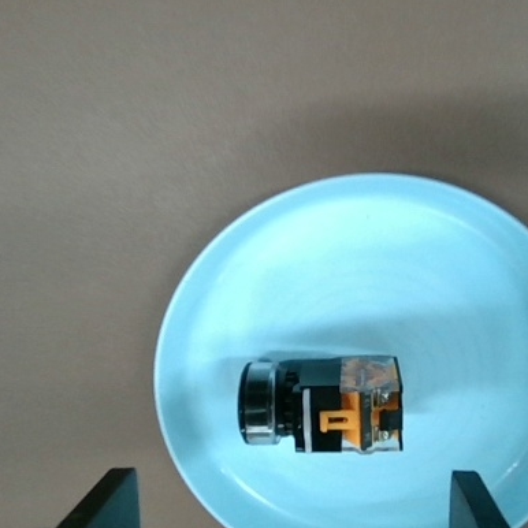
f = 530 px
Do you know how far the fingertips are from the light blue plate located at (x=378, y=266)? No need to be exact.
Roughly 10 cm.

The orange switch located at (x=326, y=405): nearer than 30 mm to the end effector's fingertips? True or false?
False.

